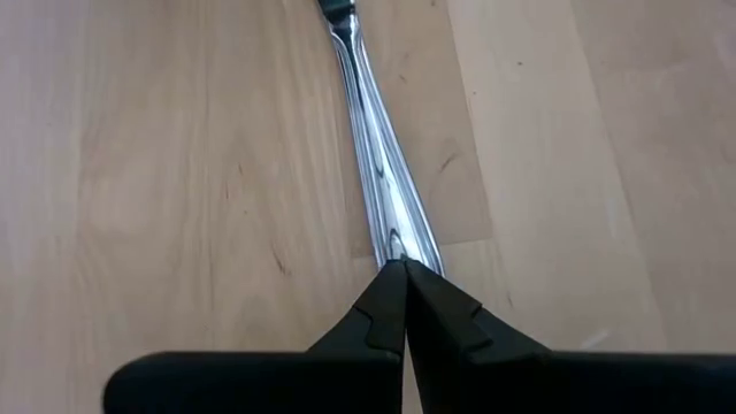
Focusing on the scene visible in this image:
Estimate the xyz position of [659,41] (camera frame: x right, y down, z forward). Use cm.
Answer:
(10.6, -6.1, 13.4)

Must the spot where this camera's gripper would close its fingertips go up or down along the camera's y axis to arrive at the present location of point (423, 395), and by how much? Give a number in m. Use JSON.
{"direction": "down", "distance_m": 0.023}

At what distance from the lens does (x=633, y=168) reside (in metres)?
0.12

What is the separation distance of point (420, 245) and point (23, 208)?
5.33 inches

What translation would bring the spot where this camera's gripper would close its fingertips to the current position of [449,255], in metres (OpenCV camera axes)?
(0.015, -0.003, 0.010)

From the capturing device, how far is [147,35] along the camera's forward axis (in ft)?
0.46

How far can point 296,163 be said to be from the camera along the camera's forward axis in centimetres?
12.7

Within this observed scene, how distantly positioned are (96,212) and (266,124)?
65mm

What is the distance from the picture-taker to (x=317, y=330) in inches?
4.53

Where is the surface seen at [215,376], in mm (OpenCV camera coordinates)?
(-14, 16, 34)

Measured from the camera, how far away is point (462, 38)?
0.14 meters

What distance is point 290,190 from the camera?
4.92 inches

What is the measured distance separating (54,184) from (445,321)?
0.14m

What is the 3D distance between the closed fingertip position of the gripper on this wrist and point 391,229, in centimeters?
1.6

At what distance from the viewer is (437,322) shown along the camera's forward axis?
0.07 m

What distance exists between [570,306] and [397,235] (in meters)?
0.06

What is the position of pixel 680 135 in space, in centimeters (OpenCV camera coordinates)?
(10.7, -2.5, 12.6)

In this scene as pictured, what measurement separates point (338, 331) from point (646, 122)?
13.0cm

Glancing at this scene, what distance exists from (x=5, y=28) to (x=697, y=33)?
26.0 cm

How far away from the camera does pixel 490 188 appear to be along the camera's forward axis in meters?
0.12

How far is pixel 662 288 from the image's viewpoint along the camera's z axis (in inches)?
4.54

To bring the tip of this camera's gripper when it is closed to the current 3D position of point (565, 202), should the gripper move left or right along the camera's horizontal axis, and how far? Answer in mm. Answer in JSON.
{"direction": "right", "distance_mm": 54}
